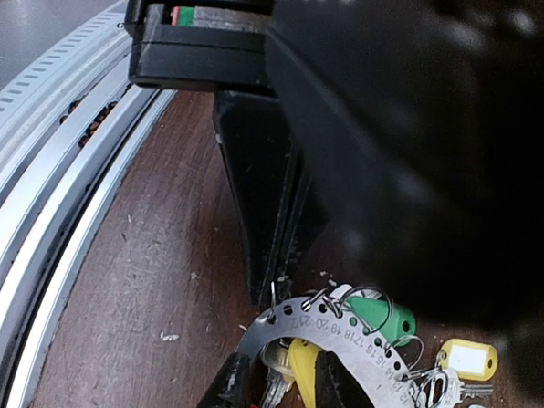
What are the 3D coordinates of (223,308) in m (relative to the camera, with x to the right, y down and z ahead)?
(-0.022, 0.047, 0.135)

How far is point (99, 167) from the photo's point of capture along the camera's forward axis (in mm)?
166

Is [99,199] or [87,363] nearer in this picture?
[87,363]

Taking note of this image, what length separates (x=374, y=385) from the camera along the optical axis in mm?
117

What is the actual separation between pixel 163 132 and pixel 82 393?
157mm

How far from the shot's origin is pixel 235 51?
0.07m

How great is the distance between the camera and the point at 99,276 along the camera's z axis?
12.9cm

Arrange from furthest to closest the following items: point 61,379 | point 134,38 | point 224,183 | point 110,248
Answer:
point 224,183 > point 110,248 > point 61,379 > point 134,38

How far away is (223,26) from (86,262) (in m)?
0.12

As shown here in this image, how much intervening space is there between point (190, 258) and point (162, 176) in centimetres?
5.4

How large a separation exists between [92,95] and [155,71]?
17.7cm

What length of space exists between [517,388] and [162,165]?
10.53 inches

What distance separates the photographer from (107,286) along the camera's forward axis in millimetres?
127

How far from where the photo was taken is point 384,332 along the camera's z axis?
13.5 cm

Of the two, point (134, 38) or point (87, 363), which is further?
point (87, 363)

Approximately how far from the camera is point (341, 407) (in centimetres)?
6.1

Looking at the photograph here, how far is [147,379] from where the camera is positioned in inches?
4.28

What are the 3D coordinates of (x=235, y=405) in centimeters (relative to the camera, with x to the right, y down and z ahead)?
(-1.0, 5.3, 6.9)

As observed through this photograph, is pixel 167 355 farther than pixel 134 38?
Yes

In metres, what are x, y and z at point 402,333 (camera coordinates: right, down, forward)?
(0.066, 0.066, 0.139)

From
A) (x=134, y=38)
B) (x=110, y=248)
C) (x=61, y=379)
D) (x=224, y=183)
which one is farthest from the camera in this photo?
(x=224, y=183)

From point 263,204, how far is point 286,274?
3.0 centimetres

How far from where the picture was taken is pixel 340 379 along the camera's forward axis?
2.84 inches
